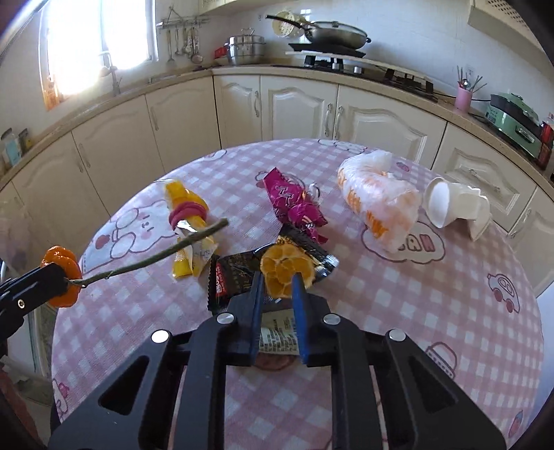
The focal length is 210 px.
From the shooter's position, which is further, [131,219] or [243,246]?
[131,219]

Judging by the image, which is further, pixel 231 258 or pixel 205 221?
pixel 205 221

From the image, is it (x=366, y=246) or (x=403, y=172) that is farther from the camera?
(x=403, y=172)

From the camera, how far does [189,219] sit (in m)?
0.169

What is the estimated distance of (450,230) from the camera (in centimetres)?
18.7

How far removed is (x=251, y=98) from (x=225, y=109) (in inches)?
10.10

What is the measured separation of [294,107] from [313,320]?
0.921m

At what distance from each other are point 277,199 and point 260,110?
3.143 ft

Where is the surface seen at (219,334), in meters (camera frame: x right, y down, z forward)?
(-0.021, 0.039, 0.068)

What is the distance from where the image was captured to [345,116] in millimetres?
696

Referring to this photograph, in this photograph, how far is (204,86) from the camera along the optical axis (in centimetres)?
101.4

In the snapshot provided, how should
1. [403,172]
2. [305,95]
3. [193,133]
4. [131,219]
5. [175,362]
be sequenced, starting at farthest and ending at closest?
[193,133] → [305,95] → [403,172] → [131,219] → [175,362]

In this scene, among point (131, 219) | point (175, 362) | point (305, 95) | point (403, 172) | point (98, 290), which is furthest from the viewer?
point (305, 95)

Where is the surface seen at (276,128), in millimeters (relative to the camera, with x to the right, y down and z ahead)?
(0, -466, 961)

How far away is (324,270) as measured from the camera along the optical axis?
0.460 ft

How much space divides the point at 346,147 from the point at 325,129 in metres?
0.557

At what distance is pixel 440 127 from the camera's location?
1.536ft

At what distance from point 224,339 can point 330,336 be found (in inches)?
1.58

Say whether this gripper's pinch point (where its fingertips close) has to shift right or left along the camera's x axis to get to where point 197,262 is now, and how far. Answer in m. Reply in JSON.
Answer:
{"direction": "left", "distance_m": 0.061}

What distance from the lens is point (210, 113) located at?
1.152m

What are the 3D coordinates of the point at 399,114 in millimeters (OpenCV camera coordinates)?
(403, -365, 547)

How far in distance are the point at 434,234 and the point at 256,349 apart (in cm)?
21.4

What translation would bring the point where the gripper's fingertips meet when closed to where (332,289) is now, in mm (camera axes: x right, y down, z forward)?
(40, 11, 20)

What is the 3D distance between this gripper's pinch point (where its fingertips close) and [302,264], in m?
0.020

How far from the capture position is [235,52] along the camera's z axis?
1.109 metres

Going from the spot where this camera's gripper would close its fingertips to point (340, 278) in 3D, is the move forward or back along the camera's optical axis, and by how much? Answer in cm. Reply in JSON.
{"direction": "forward", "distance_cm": 2.6}

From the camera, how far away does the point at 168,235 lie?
0.610 ft
